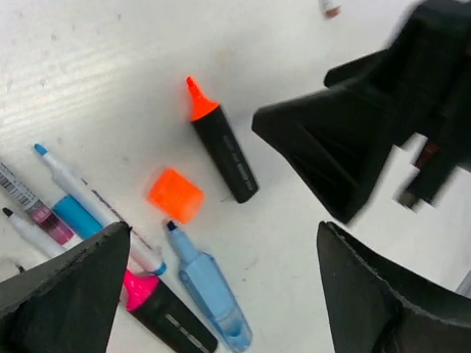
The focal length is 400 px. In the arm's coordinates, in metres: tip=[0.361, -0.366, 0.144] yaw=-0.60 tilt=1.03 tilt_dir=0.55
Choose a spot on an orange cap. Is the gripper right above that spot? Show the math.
Orange cap: at (175, 195)
Spot straight below the gripper: (120, 210)
Gap right in the image: about 0.034 m
Gap up in the image: about 0.010 m
Image right, in the arm's axes = (cos(yaw), sin(yaw)) = (cos(-0.60), sin(-0.60)) = (0.825, -0.565)
Image up, in the arm's axes = (-sin(yaw), cos(yaw)) = (0.565, 0.825)
Move = gap right * image right + gap up * image up = 0.034 * (0.825, -0.565) + 0.010 * (0.565, 0.825) = (0.034, -0.011) m
Target = tip + move = (0.361, -0.366) + (0.034, -0.011) = (0.395, -0.377) m
Length of the move = sqrt(0.034^2 + (-0.011)^2) = 0.036 m
Lined up (within 0.02 m)? 0.036 >= 0.02, so no
